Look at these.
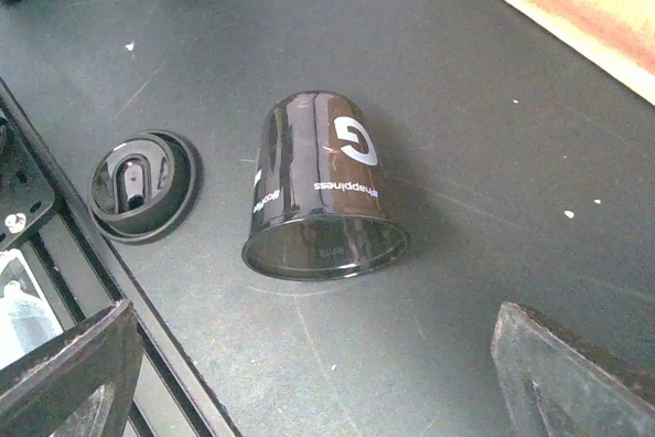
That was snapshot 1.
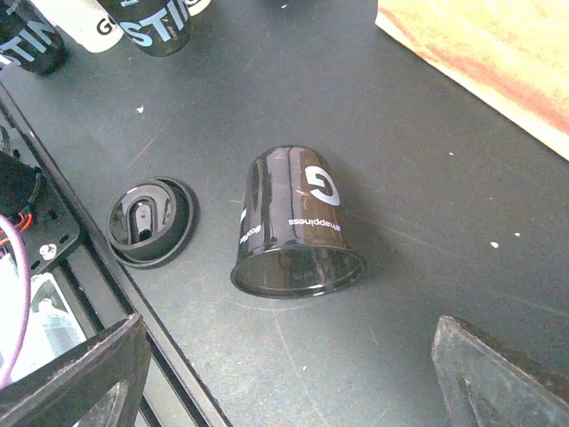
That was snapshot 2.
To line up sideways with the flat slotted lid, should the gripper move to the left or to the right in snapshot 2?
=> left
